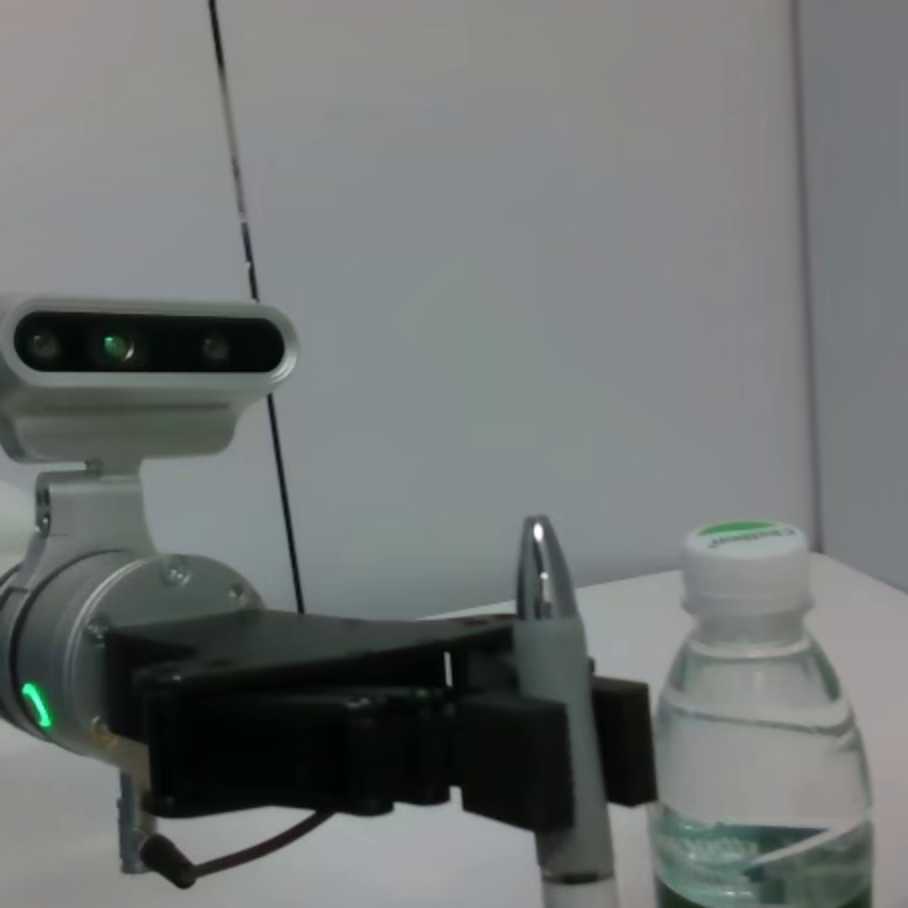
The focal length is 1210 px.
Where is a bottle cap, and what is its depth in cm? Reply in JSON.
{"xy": [747, 569], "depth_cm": 30.7}
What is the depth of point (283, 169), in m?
0.741
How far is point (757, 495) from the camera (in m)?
0.812
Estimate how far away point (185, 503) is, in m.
0.787
